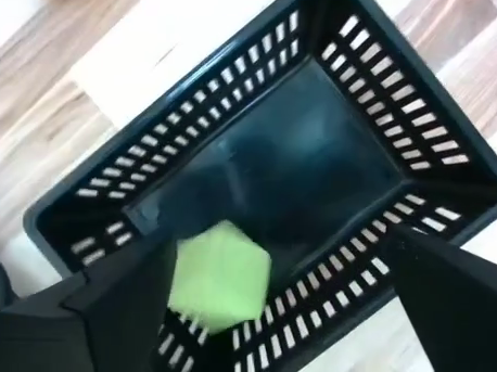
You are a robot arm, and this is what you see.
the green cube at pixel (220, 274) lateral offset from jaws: Left by 2.1 centimetres
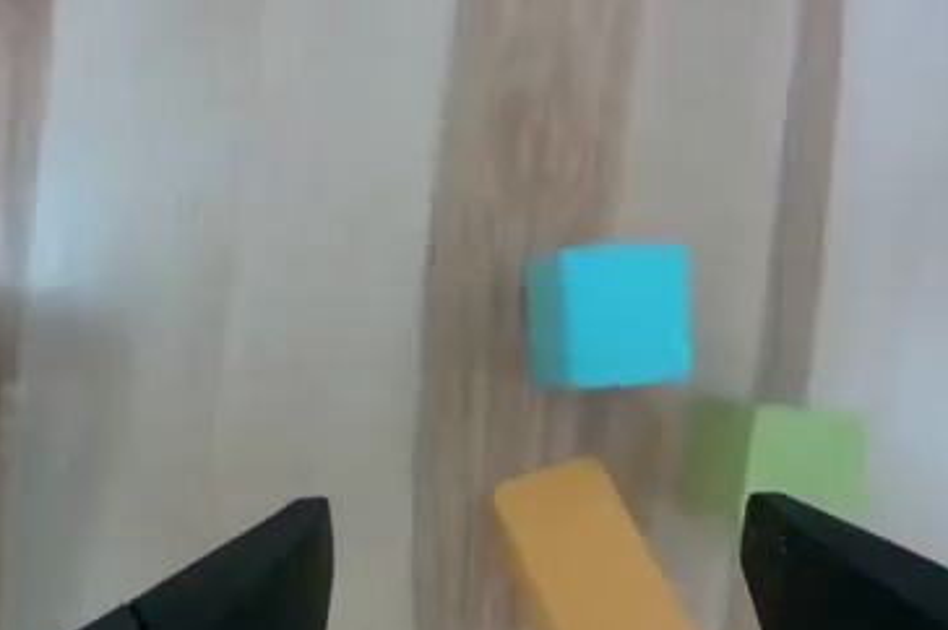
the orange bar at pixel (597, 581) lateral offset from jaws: Right by 2.0 centimetres
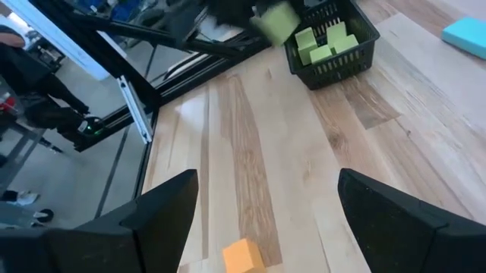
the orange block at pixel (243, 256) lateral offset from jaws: Left by 1.4 centimetres
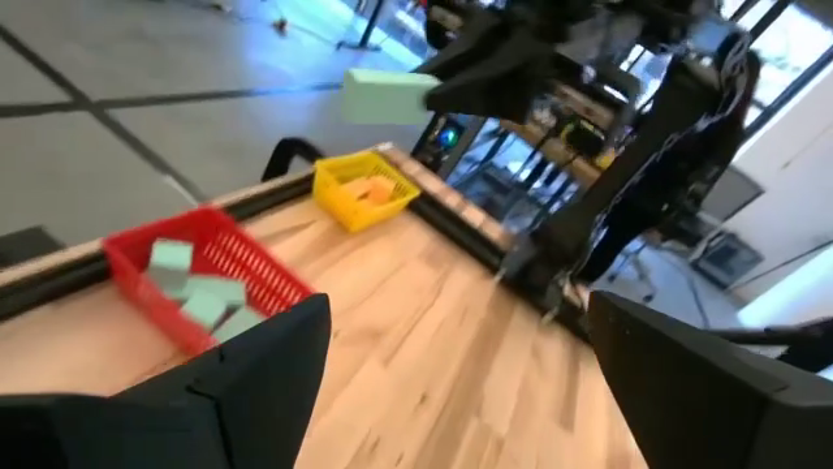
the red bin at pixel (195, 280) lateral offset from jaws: Left by 22.6 centimetres
